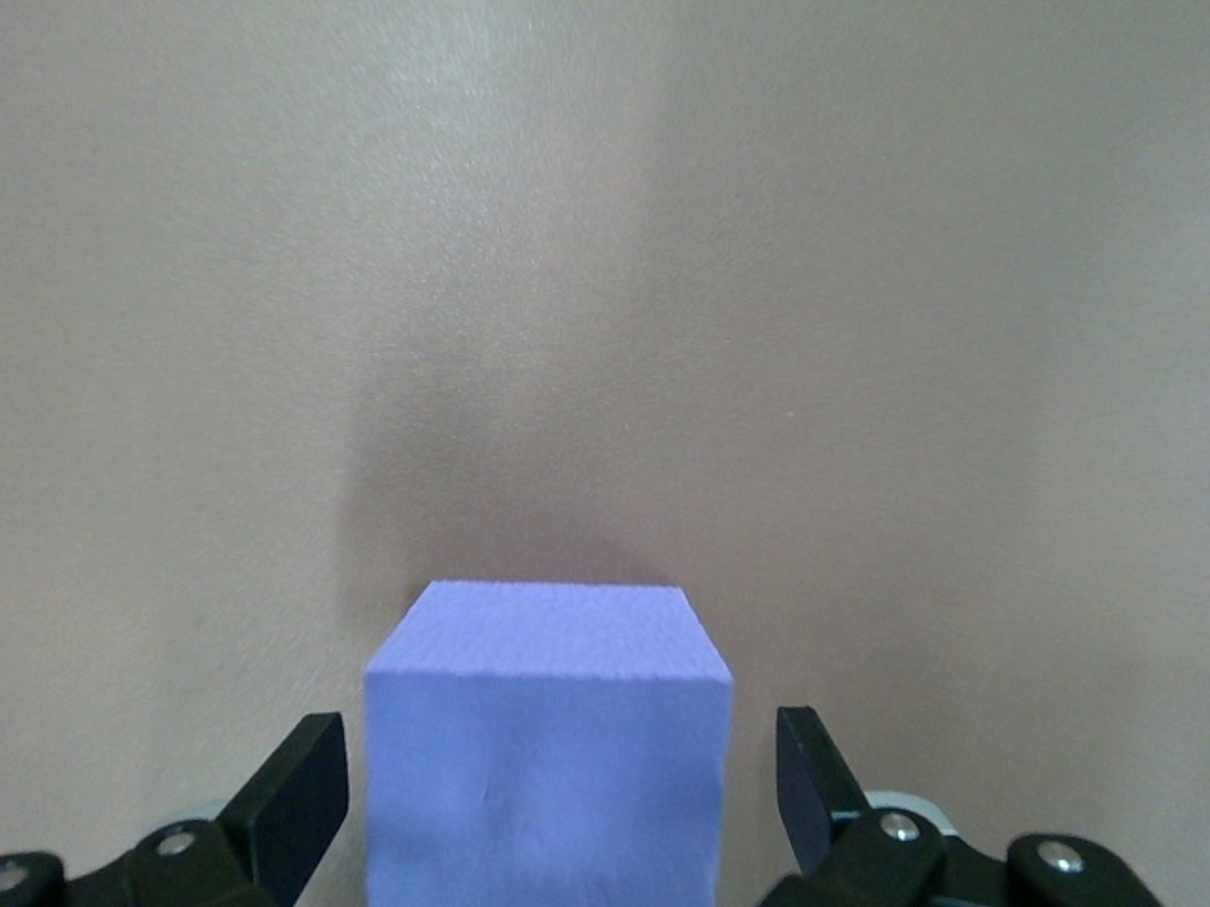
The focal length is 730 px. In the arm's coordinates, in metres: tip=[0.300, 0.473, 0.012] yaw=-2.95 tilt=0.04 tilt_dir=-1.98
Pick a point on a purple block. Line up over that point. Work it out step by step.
Purple block: pixel (549, 722)
Spot straight below the gripper: (561, 722)
Error right in the image ≈ 0.000 m
Error up in the image ≈ 0.019 m
Image right, in the arm's axes = (cos(yaw), sin(yaw)) = (cos(-2.95), sin(-2.95)) = (-0.982, -0.190)
Image up, in the arm's axes = (-sin(yaw), cos(yaw)) = (0.190, -0.982)
Move = error right · image right + error up · image up = 0.000 · (-0.982, -0.190) + 0.019 · (0.190, -0.982) = (0.004, -0.019) m
Target = tip + move = (0.300, 0.473) + (0.004, -0.019) = (0.304, 0.454) m
Length of the move = √(0.004² + (-0.019)²) = 0.019 m
Lined up before moving (within 0.02 m)? 0.019 < 0.02, so yes
